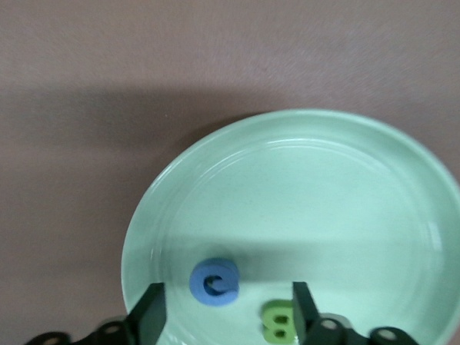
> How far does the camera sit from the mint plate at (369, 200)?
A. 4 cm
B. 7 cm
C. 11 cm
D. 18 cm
D
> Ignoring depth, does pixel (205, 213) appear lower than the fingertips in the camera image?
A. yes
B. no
B
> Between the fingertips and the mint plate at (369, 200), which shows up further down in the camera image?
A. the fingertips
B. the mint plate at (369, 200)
A
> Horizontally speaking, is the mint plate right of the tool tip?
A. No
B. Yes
B
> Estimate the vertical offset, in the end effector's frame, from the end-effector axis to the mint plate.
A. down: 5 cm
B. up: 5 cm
B
